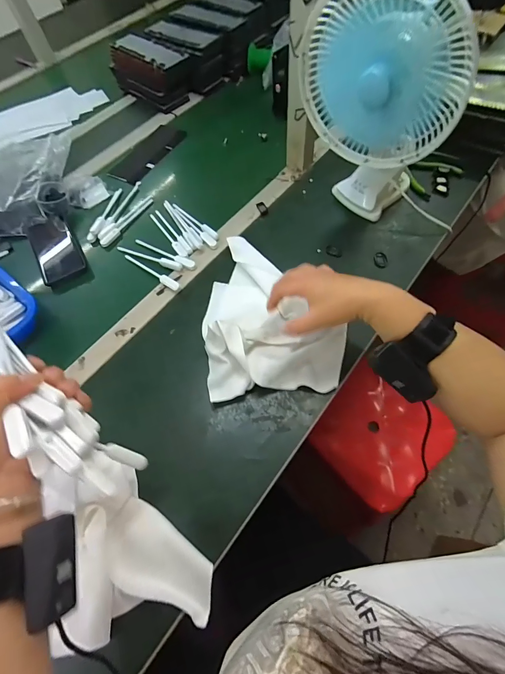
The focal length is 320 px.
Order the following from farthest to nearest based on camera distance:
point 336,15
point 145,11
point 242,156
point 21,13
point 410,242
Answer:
1. point 145,11
2. point 21,13
3. point 242,156
4. point 410,242
5. point 336,15

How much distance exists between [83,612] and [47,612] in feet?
0.466

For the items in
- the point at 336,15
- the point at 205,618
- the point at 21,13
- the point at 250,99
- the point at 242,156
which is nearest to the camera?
the point at 205,618

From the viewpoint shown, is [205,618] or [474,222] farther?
[474,222]

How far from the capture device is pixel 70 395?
0.301m

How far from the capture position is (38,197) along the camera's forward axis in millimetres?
625

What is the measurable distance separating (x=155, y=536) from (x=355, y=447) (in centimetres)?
46.0

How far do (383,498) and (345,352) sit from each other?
15.01 inches

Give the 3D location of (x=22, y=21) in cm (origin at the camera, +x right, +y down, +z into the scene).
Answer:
(-65.7, -90.0, 91.3)

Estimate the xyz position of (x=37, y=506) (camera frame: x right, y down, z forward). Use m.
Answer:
(-0.181, 0.143, 0.269)

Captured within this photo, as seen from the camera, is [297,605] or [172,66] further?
[172,66]

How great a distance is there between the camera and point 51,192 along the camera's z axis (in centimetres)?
63.6

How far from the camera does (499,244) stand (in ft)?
3.053

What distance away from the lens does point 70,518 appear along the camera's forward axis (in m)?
0.246

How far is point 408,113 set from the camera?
17.51 inches

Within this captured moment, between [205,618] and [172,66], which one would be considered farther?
[172,66]

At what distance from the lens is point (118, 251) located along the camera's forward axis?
1.952 ft

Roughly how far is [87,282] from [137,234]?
0.129 metres

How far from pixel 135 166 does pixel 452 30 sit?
2.005 feet

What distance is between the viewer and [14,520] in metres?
0.256

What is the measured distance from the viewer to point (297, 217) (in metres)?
0.597

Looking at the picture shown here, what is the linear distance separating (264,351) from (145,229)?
0.362 meters

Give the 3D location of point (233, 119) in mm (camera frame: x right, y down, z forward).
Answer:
(-47, -521, 766)
